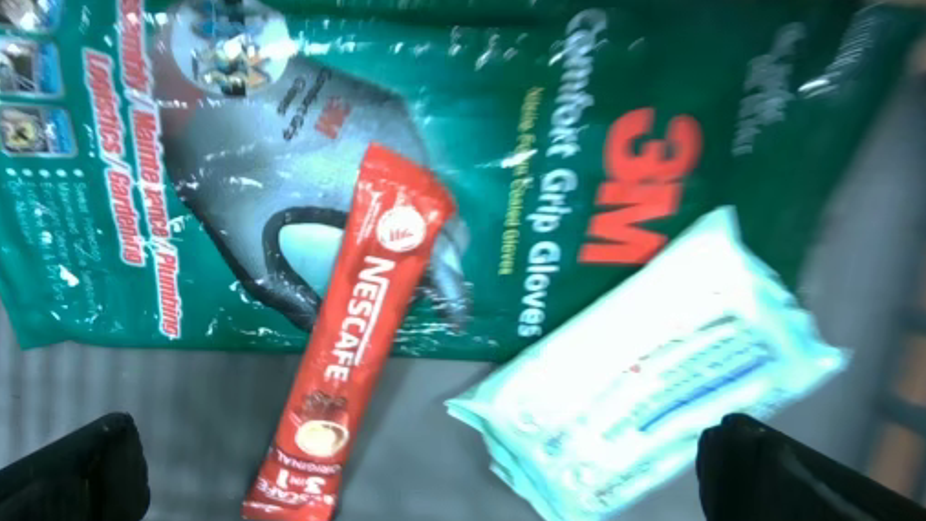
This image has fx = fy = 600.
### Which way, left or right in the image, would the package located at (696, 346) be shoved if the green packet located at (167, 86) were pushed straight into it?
right

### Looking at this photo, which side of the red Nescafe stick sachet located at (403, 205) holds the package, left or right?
right

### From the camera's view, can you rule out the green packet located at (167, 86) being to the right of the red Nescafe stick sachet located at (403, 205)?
yes

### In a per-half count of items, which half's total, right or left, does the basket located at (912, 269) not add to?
left

